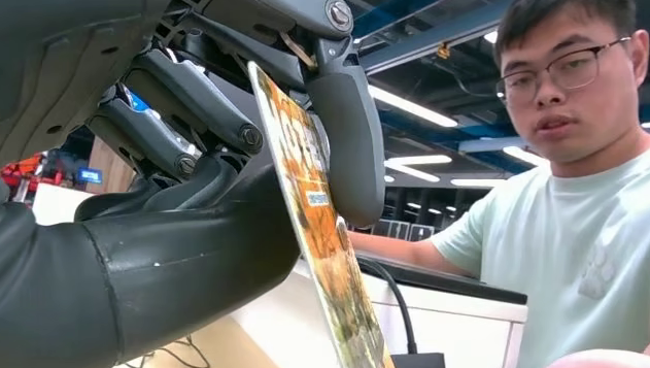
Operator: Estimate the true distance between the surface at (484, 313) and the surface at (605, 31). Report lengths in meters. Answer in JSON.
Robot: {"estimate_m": 0.346}
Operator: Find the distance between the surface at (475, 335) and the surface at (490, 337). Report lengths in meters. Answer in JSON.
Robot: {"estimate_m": 0.022}
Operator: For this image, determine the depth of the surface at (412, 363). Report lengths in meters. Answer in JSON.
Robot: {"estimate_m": 0.342}
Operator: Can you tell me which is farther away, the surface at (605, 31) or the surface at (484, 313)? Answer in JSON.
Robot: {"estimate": "surface at (605, 31)"}
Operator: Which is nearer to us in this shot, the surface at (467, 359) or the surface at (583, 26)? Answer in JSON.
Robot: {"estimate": "surface at (467, 359)"}
